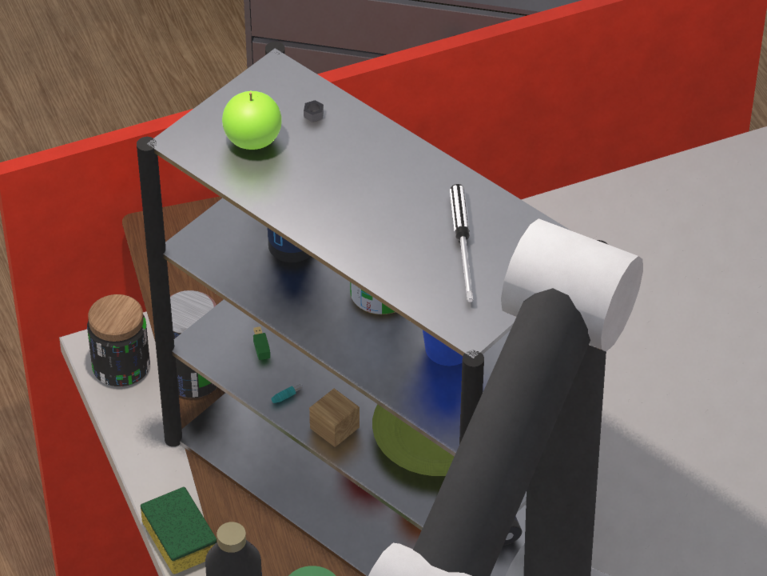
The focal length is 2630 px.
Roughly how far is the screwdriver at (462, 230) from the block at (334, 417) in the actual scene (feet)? 1.0 feet
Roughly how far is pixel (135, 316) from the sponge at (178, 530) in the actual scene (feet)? 0.9 feet
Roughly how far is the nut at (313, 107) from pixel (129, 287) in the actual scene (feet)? 2.5 feet
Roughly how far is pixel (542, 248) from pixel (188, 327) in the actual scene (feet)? 2.3 feet
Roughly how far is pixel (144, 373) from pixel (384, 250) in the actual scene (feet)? 2.0 feet
